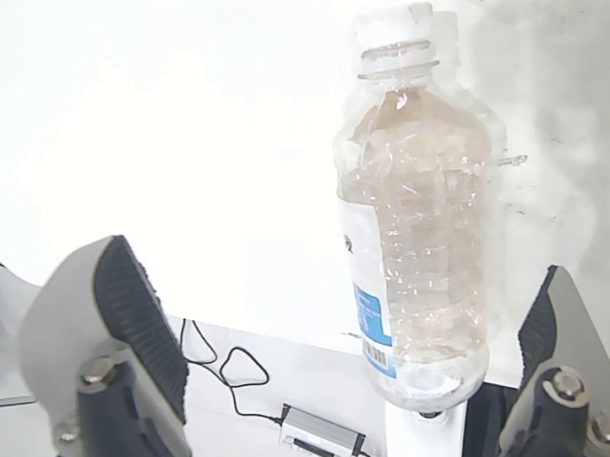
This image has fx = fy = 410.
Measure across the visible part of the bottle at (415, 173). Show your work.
Physical size ≈ 19.0 cm
Edges: (399, 7), (438, 411)
Size in the image = √((438 − 399)² + (411 − 7)²) = 406 px
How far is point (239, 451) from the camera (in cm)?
152.1
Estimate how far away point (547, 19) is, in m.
0.16
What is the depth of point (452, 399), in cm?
19.9
